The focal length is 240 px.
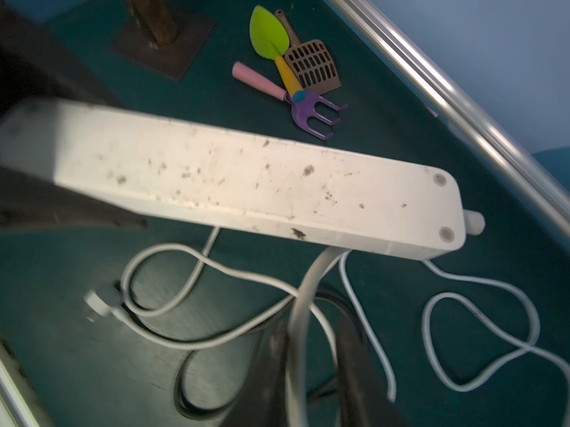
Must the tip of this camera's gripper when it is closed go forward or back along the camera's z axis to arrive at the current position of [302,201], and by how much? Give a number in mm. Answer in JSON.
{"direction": "forward", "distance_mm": 18}

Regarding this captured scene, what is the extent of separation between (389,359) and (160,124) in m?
0.406

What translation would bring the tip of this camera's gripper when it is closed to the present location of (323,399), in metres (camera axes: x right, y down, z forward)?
(0.046, 0.198, 0.251)

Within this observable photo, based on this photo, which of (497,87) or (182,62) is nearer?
(497,87)

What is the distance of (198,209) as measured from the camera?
11.6 cm

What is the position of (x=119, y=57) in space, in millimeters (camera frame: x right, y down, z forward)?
(-291, -260, 441)

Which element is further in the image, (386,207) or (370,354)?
(370,354)

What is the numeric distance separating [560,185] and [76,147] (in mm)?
570

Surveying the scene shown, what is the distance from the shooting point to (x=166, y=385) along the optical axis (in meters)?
0.348

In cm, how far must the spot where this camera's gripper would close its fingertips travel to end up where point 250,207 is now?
5.8

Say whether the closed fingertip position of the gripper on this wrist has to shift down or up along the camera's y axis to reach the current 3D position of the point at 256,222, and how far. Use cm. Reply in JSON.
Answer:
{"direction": "up", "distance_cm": 4.2}

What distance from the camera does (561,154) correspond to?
1.021 ft

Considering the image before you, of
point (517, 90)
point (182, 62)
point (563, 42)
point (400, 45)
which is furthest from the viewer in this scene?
point (182, 62)

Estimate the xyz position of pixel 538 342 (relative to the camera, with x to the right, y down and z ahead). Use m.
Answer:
(0.418, 0.199, 0.366)

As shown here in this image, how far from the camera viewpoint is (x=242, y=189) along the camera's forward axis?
0.382 ft

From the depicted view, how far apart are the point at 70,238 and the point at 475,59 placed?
65.7cm

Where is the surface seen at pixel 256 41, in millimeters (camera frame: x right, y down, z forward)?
(-53, -308, 451)

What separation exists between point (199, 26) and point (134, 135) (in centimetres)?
46.0

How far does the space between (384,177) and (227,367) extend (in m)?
0.344

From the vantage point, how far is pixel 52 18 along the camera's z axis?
451 mm

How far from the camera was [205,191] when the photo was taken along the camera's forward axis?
11.6cm

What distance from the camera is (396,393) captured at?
0.351 metres

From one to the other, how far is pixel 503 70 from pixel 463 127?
8.5cm

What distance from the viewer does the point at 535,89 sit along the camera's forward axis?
293mm

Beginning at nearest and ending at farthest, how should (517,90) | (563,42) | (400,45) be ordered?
(563,42) < (517,90) < (400,45)

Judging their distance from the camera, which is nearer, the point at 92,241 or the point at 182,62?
the point at 92,241

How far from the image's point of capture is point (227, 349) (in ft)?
1.174
